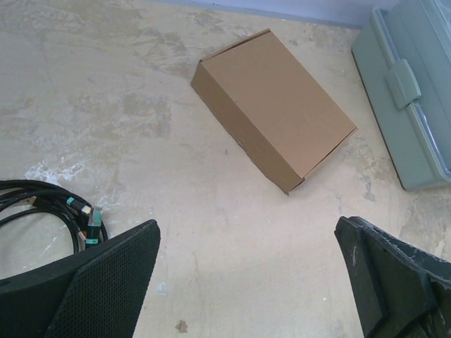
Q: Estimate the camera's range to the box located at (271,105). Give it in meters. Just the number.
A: 0.515
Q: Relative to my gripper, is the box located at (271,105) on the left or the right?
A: right
